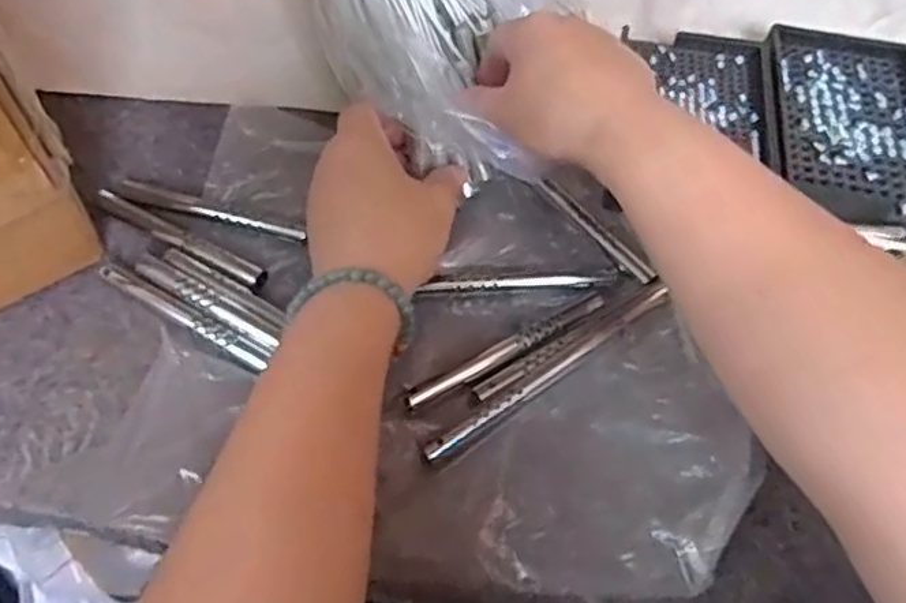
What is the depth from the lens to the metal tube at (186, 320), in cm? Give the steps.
Edges: (102, 265), (266, 367)
Actual size across the line of sight ≈ 9.4 cm
Apparent size = √((266 - 102)² + (367 - 265)²) = 193 px
Focal length ≈ 790 px
Depth = focal length · actual size / apparent size = 790 · 9.4 / 193 = 38.5 cm
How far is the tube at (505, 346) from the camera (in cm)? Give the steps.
Edges: (405, 406), (603, 298)
Actual size across the line of sight ≈ 10.9 cm
Apparent size = √((603 - 405)² + (406 - 298)²) = 226 px
Depth = focal length · actual size / apparent size = 790 · 10.9 / 226 = 38.1 cm
